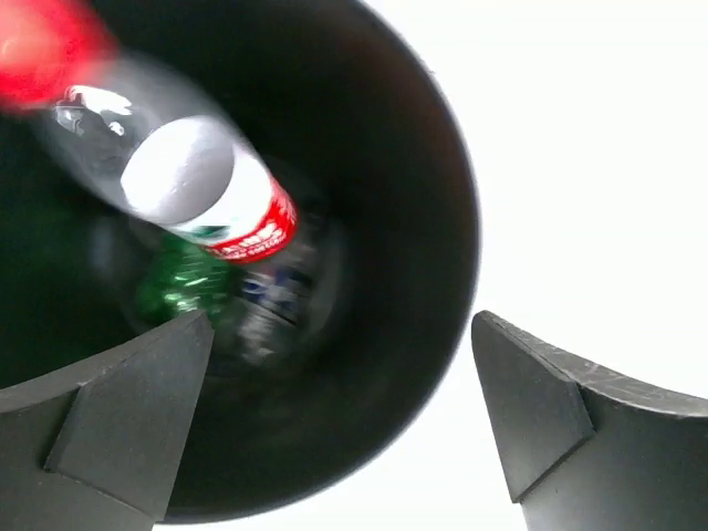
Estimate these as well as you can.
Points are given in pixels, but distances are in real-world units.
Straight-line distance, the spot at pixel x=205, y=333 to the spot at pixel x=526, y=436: 10 centimetres.
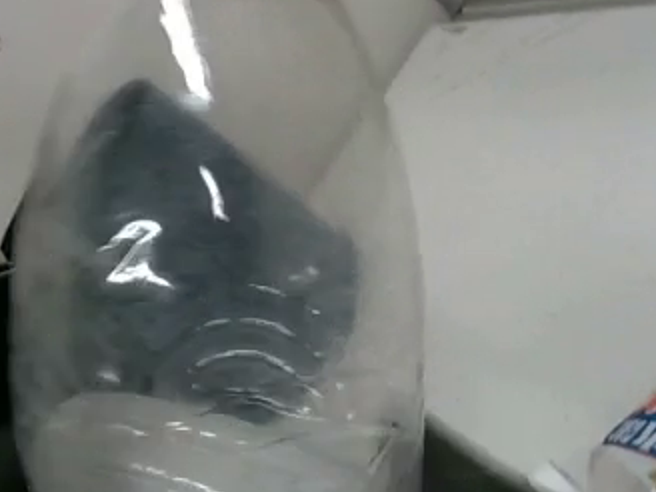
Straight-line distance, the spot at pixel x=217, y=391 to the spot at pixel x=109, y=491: 2 centimetres.
